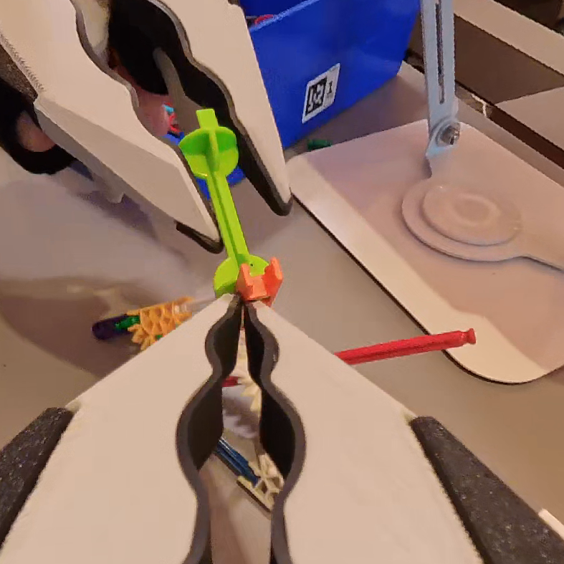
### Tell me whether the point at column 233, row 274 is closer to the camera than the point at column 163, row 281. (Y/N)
Y.

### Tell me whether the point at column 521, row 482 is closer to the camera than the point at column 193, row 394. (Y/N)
N.

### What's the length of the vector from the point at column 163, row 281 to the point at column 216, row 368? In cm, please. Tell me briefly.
Straight line: 23.4 cm.

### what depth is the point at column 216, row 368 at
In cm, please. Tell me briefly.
10.6 cm.

